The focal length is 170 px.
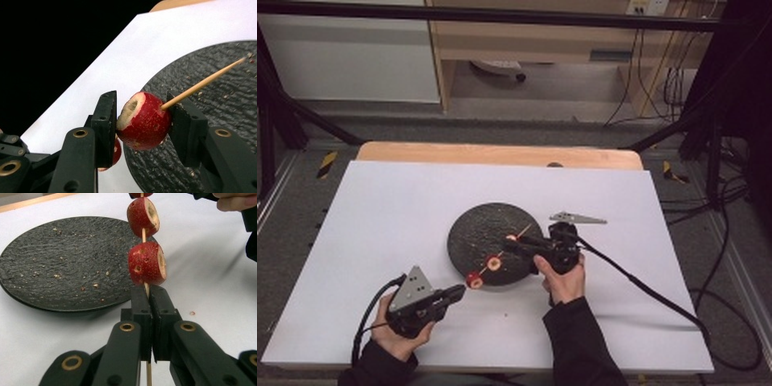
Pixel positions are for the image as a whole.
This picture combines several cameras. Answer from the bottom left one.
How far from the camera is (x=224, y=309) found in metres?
0.204

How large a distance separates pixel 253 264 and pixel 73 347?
0.932ft

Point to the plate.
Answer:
(50, 260)

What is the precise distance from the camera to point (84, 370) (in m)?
0.054

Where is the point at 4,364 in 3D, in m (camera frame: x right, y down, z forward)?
(-0.108, 0.066, 0.151)

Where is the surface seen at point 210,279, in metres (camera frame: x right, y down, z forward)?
(0.114, -0.014, 0.241)

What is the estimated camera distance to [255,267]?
0.263 m

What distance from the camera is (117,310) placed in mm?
197

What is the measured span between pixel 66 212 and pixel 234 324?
1.195 ft

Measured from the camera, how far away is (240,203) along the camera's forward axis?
170mm

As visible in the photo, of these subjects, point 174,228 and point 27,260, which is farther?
point 174,228

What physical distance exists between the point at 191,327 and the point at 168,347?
15 mm

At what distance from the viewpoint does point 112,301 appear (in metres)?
0.179

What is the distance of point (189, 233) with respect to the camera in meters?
0.328

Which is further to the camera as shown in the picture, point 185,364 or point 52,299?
point 52,299

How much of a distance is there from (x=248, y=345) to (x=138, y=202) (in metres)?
0.172

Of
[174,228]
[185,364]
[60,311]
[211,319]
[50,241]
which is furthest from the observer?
[174,228]

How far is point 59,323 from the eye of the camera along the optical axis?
182mm
